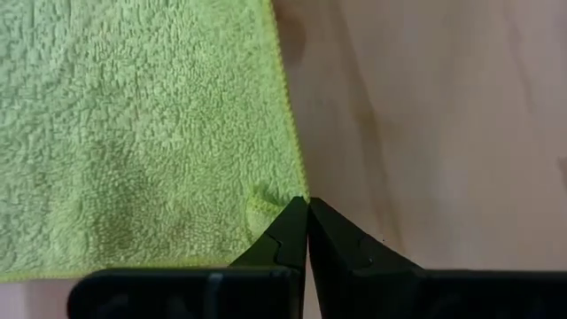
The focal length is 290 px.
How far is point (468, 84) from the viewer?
142 millimetres

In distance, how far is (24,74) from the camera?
13.3 centimetres

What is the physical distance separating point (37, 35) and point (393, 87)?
0.173m

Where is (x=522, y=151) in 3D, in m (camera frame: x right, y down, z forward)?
(0.117, -0.005, 0.140)

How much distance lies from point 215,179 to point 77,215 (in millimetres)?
67

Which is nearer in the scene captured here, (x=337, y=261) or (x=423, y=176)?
(x=337, y=261)

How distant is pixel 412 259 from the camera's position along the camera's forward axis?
13.7cm

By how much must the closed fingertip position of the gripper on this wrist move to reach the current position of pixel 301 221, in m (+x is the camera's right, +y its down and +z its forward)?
(-0.005, -0.002, -0.028)

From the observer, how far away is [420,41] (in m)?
0.144

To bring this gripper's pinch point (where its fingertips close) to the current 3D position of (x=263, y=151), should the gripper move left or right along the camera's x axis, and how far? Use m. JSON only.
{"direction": "left", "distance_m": 0.020}

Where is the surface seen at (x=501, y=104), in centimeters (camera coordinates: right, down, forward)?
(10.8, -2.9, 14.1)

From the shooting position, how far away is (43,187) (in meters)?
0.134

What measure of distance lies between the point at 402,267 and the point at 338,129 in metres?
0.091

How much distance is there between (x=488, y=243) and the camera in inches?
5.39

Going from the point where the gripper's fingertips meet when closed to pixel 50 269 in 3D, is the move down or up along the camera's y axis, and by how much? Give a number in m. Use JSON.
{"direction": "down", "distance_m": 0.032}

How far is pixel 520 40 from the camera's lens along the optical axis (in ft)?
0.470

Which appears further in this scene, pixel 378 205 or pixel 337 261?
pixel 378 205

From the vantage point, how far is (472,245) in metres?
0.137

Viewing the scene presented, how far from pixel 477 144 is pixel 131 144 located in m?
0.168

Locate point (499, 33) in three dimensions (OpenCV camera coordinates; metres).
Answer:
(0.108, -0.065, 0.144)

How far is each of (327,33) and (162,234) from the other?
0.128 metres

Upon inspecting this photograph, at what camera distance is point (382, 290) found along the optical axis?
45 millimetres

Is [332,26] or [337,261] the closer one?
[337,261]

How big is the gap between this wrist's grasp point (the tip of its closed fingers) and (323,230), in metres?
0.033

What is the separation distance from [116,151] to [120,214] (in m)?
0.030
